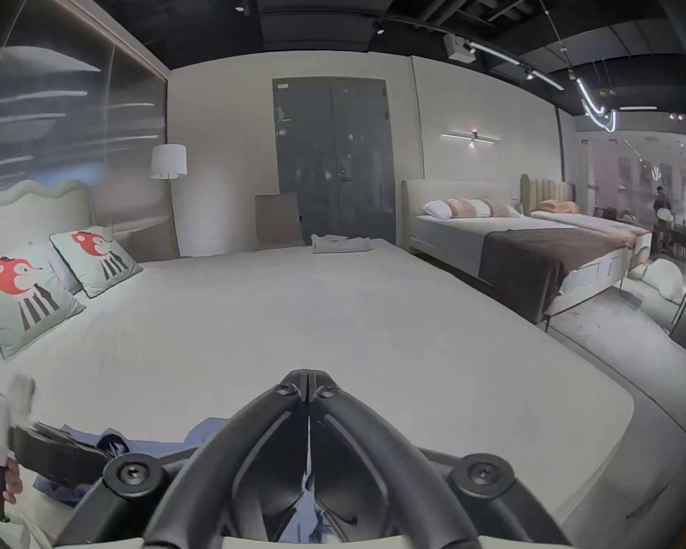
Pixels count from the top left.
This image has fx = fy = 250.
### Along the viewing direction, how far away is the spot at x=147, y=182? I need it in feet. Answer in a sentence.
The z-distance from the camera to the spot at x=147, y=182 is 6.4 feet.

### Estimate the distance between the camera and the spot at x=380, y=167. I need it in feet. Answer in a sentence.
From the viewpoint of this photo, the spot at x=380, y=167 is 9.6 feet away.

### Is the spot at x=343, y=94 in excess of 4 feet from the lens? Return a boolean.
True

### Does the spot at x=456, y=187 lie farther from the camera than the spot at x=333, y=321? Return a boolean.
True

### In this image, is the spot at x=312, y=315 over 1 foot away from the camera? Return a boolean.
True

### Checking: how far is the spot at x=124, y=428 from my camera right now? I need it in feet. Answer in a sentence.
From the lens, the spot at x=124, y=428 is about 0.8 feet away.

